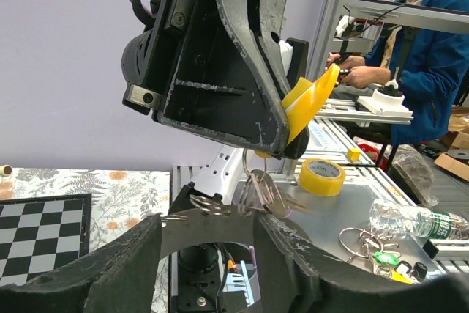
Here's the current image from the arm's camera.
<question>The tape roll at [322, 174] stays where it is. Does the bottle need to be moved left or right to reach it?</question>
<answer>left</answer>
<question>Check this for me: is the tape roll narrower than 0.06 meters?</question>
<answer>No</answer>
